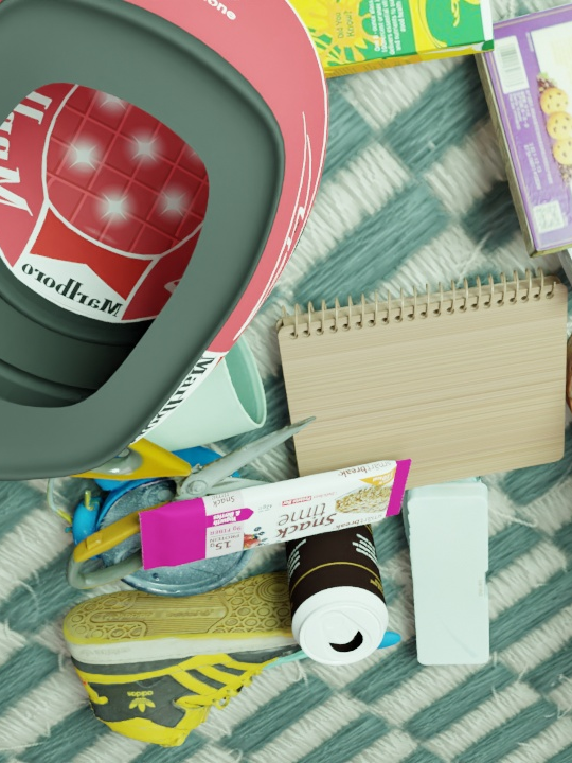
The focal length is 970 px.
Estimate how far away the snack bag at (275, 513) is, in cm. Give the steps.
Edges: (140, 540), (404, 489)
Physical size ~ 19.5 cm
Apparent size = sqrt((404 - 140)**2 + (540 - 489)**2) = 269 px
Depth = focal length * physical size / apparent size = 970 * 19.5 / 269 = 70.3 cm
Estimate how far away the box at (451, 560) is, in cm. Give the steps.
Edges: (445, 482), (447, 665)
Physical size ~ 15.6 cm
Apparent size = sqrt((447 - 445)**2 + (665 - 482)**2) = 183 px
Depth = focal length * physical size / apparent size = 970 * 15.6 / 183 = 82.7 cm
